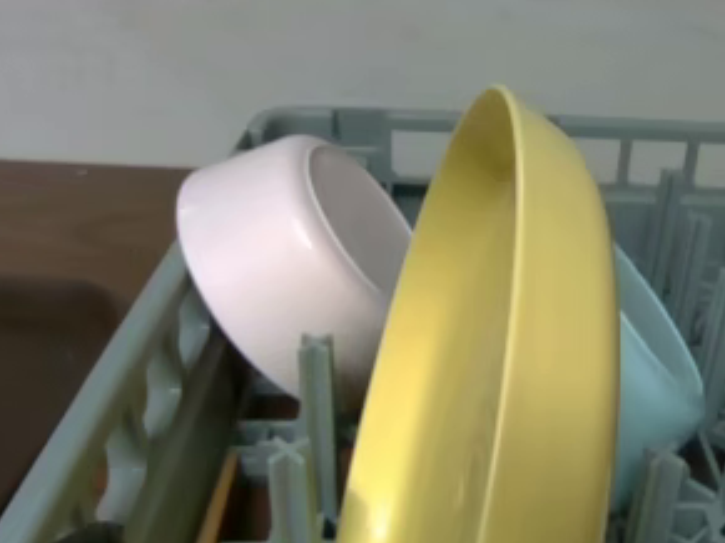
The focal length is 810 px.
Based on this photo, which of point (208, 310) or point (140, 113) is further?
point (140, 113)

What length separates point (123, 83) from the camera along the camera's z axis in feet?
1.980

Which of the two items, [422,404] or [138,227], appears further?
[138,227]

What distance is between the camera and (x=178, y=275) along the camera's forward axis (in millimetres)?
305

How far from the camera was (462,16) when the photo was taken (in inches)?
21.76

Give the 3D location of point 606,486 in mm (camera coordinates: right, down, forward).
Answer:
(32, 28, 102)

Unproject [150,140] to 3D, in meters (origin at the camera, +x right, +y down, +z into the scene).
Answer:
(-0.147, -0.093, 0.622)

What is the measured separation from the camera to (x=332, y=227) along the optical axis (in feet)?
1.015

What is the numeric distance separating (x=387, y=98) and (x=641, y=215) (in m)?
0.214

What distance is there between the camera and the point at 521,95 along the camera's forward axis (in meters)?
0.575

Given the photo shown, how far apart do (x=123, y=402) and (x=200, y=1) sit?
0.388m

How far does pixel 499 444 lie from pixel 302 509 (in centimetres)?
14.4

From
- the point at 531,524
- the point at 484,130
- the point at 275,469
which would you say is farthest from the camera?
the point at 275,469

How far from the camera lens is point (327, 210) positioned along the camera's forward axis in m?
0.316

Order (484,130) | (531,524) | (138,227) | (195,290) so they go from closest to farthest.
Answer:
1. (531,524)
2. (484,130)
3. (195,290)
4. (138,227)

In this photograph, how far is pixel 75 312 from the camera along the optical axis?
0.459 m

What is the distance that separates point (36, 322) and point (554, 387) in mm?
399

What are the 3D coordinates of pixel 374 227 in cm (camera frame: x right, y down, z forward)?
(0.7, -1.8, 34.7)

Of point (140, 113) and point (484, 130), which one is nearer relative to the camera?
point (484, 130)

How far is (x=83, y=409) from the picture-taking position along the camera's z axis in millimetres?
233

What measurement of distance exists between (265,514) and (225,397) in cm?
4.9

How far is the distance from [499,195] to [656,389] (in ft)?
0.285

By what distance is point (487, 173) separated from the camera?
218mm
